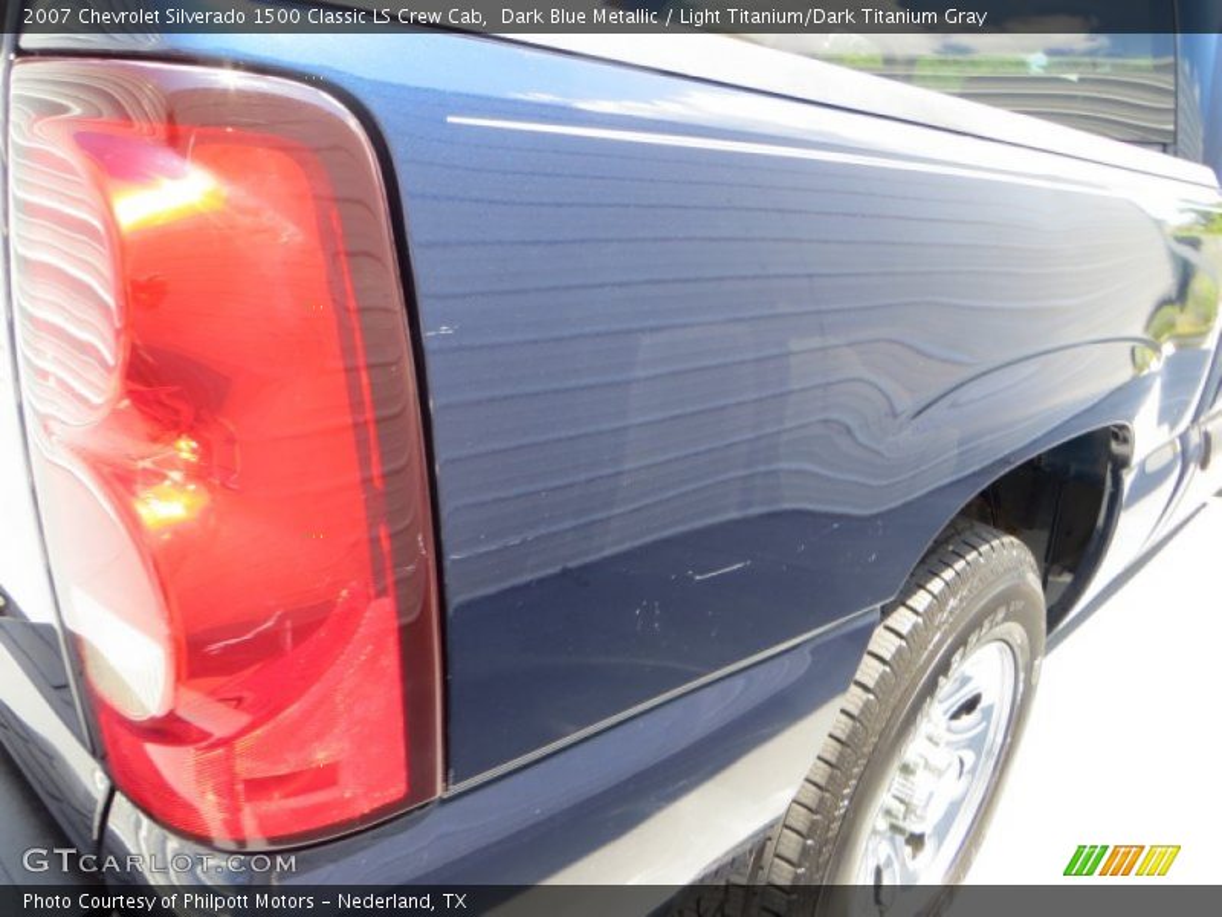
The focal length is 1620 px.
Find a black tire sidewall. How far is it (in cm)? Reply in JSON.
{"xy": [923, 680], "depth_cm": 237.5}
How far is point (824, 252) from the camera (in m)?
1.954
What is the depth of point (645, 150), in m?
1.794
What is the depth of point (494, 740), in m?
1.782
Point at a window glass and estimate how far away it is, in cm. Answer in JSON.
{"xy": [1024, 72], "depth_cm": 279.2}
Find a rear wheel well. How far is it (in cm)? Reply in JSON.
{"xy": [1060, 509], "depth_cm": 299.9}
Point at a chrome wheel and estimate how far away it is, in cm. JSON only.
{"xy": [941, 774], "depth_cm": 266.5}
